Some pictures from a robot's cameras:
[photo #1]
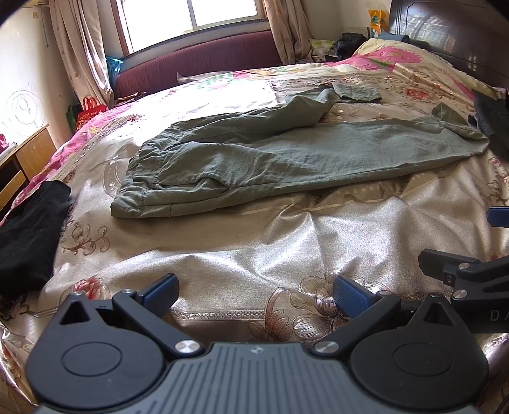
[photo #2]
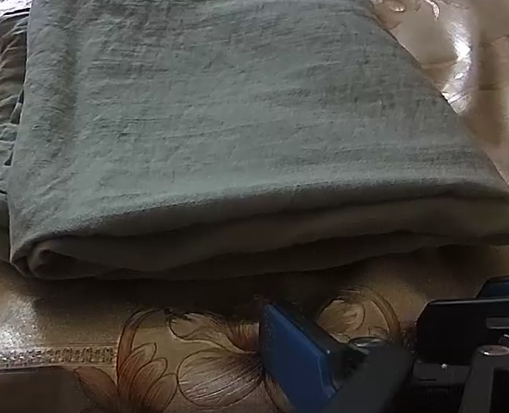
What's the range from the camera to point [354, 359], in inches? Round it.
4 inches.

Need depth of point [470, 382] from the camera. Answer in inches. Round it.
4 inches.

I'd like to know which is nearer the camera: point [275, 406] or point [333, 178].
Point [275, 406].

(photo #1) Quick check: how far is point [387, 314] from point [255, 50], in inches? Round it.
91 inches.

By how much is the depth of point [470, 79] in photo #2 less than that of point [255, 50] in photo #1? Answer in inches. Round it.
57 inches.

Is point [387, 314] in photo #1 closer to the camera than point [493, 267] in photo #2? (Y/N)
Y.

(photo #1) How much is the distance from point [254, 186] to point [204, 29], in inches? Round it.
93 inches.

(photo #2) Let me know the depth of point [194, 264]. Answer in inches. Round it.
7 inches.

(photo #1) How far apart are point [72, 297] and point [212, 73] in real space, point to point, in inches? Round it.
85 inches.

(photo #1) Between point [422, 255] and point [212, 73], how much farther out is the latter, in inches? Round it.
63 inches.

